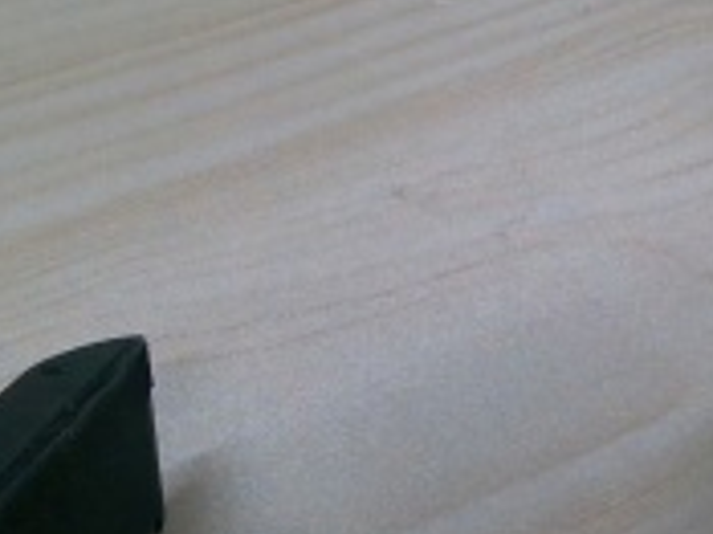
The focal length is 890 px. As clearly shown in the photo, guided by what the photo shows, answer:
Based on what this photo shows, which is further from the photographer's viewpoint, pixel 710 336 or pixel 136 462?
pixel 710 336

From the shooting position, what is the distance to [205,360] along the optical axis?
151mm

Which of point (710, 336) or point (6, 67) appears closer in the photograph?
point (710, 336)

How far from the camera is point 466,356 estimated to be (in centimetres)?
15.0

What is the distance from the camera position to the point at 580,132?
6.97 inches

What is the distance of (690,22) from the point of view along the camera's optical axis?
19.4cm

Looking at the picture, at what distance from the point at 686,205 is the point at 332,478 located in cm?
8.6

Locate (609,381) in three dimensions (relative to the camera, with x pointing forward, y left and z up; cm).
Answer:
(14.7, -4.3, -1.9)

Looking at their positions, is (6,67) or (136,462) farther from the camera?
(6,67)

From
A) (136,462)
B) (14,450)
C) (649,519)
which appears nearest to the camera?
(14,450)

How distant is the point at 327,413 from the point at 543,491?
0.037 metres

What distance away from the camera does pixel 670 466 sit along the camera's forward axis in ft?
0.452

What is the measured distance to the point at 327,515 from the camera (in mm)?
135

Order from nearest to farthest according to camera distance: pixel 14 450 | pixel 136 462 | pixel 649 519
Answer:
1. pixel 14 450
2. pixel 136 462
3. pixel 649 519

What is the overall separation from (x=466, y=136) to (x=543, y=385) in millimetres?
55

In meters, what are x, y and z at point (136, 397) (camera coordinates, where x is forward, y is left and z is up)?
(0.100, 0.024, -0.015)

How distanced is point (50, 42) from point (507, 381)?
0.390 ft

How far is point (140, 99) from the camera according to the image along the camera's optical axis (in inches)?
7.23

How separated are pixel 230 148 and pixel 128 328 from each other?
42mm

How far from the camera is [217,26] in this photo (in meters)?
0.195

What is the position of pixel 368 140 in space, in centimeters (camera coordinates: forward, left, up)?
(17.7, -0.3, 2.4)

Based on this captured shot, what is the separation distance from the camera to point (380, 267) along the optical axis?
160 mm

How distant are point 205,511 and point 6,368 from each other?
0.141 feet
